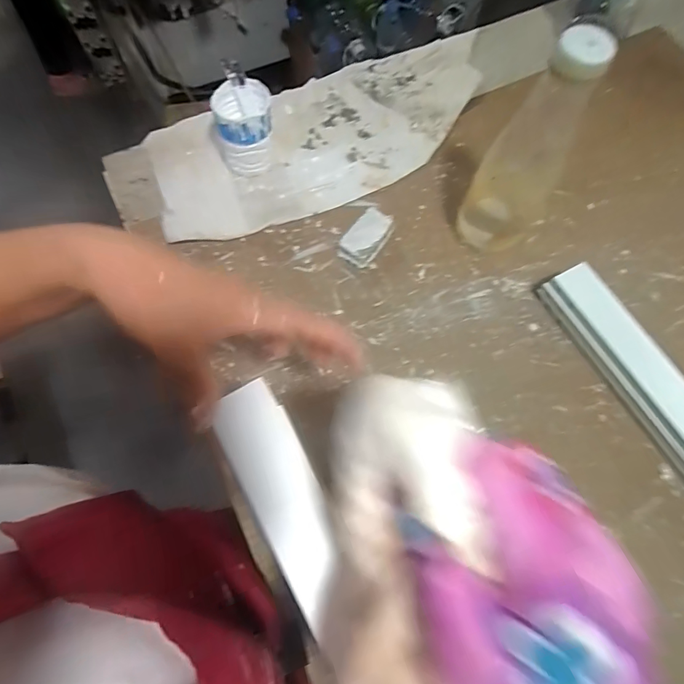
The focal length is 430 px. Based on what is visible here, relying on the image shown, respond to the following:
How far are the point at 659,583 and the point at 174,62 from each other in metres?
1.649

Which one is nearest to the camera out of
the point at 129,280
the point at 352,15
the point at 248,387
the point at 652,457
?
the point at 129,280

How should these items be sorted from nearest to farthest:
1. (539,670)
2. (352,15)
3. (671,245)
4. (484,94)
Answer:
(539,670)
(671,245)
(484,94)
(352,15)

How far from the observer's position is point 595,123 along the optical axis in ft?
1.861

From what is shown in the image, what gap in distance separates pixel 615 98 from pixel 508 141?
349mm

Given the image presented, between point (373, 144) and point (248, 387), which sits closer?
point (248, 387)

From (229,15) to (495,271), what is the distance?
1.321 metres

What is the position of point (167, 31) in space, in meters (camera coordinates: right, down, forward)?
(-0.515, -0.917, 1.269)

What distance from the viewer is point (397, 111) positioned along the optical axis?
583 mm

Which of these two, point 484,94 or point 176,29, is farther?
point 176,29

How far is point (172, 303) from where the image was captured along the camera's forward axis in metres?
0.232

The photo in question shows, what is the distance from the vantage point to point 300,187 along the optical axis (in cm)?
53.7

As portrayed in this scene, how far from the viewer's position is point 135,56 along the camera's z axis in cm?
130.4

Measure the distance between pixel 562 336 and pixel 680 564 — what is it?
0.772ft

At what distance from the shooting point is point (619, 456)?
425 millimetres

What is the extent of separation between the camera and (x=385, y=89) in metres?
0.602

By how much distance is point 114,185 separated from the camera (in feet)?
1.845

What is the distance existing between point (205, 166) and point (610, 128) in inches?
21.02

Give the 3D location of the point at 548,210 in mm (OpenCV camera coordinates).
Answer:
(254, -162, 528)

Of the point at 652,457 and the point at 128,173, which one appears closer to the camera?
the point at 652,457

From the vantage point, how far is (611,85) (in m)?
0.597

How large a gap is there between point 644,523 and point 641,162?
44.5cm

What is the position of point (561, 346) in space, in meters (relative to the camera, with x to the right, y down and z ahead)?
(0.239, 0.005, 0.469)
